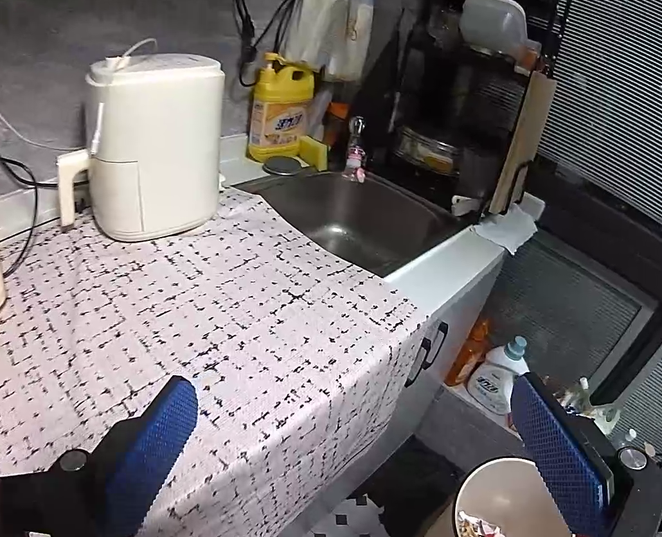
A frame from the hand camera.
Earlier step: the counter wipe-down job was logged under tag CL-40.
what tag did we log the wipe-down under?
The wipe-down was logged under tag CL-40.
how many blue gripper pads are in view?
Two
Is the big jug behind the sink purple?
No, the big jug behind the sink is yellow.
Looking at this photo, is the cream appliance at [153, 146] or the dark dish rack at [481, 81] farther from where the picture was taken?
dark dish rack
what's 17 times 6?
17 times 6 is 102.
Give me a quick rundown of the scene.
It's a kitchen corner with a counter under a pale, dark-flecked cloth, a cream appliance on the left and a metal sink behind. A dark rack stands by the sink, and bottles and an open bin sit lower down on the right. The two blue-padded gripper fingers show at the bottom corners.
